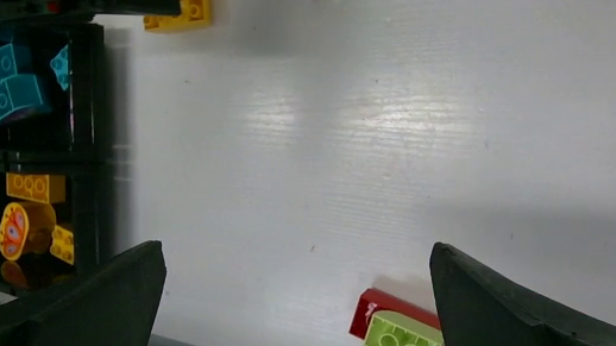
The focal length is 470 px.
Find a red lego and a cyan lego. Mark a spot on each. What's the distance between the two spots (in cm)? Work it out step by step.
Red lego: pixel (372, 301), depth ≈ 33.2 cm
Cyan lego: pixel (16, 96), depth ≈ 42.9 cm
Gap across the image ≈ 35.9 cm
Depth gap = 42.9 − 33.2 = 9.7 cm
Straight-line distance = √(gap across the image² + depth gap²) = √(35.9² + 9.7²) = 37.2 cm
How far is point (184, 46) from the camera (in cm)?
39.8
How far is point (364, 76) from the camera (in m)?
0.337
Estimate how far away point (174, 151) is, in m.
0.415
